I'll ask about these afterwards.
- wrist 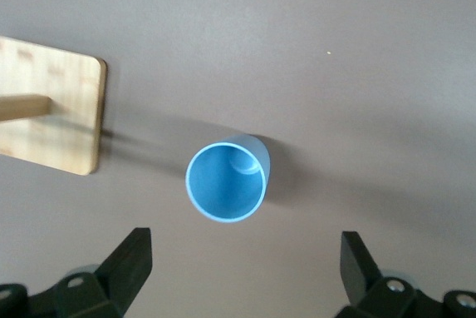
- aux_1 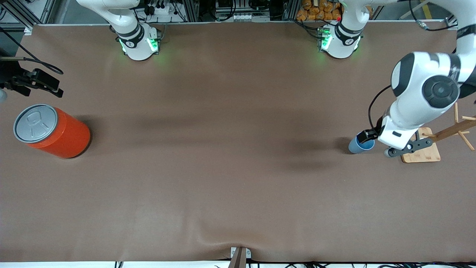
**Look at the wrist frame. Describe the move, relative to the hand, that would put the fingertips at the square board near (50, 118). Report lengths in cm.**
left: 28.0 centimetres, up: 5.0 centimetres, forward: 26.8 centimetres

